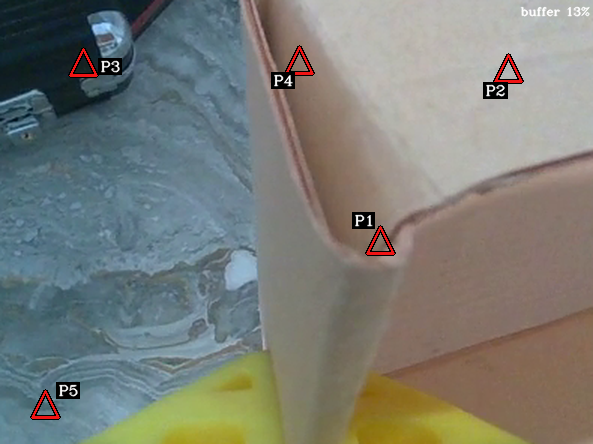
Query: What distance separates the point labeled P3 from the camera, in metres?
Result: 0.218 metres
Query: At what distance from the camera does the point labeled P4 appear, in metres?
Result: 0.066 metres
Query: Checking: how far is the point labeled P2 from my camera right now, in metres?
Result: 0.059 metres
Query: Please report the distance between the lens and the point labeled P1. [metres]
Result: 0.048 metres
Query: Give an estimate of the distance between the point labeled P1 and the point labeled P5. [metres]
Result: 0.245 metres
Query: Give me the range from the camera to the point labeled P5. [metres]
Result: 0.252 metres
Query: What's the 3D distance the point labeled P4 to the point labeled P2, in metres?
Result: 0.023 metres
